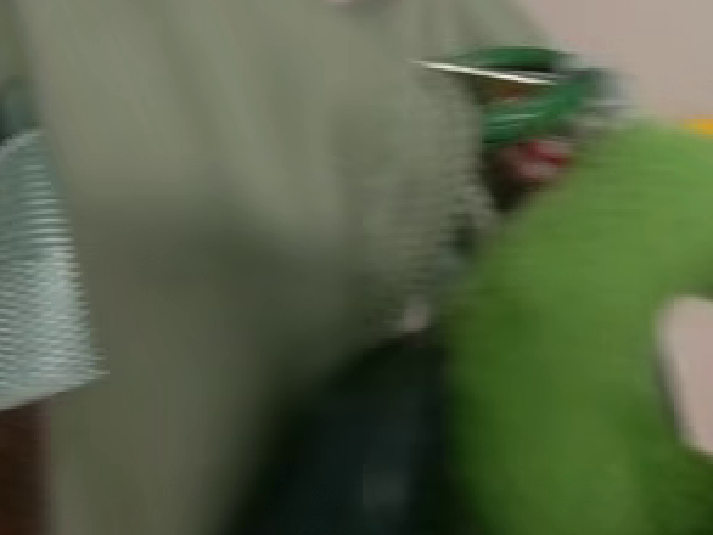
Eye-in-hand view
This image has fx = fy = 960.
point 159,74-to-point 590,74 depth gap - 2.6 cm.
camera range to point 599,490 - 8.7 cm.
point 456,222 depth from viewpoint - 10.7 cm.
